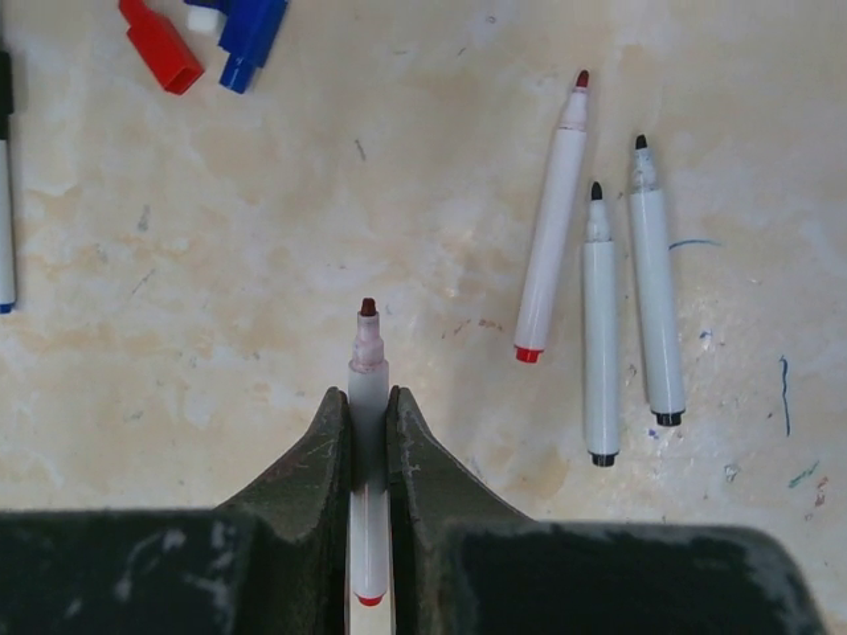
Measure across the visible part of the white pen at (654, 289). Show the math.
Real size ≈ 8.7 cm
Opposite edges: (640, 137), (668, 426)
Size in pixels = √((668 − 640)² + (426 − 137)²) = 290 px
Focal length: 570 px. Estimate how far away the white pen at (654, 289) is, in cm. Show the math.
Depth = focal length × real size / size in pixels = 570 × 8.7 / 290 = 17.1 cm
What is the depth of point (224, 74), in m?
0.188
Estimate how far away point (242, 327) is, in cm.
21.6
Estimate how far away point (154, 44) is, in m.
0.193
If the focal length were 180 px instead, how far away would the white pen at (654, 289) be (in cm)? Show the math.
Depth = focal length × real size / size in pixels = 180 × 8.7 / 290 = 5.4 cm
